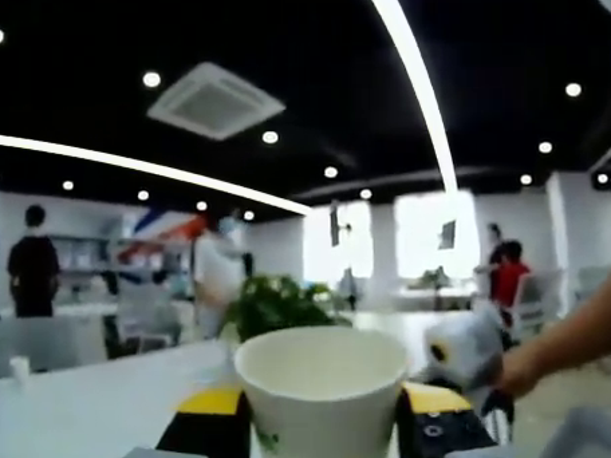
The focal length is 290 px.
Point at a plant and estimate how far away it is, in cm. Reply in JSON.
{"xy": [271, 303], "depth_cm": 75.1}
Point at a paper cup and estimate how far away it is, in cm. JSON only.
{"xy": [322, 386], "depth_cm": 13.5}
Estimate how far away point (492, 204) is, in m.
4.688
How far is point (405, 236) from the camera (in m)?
5.534
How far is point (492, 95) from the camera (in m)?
2.283
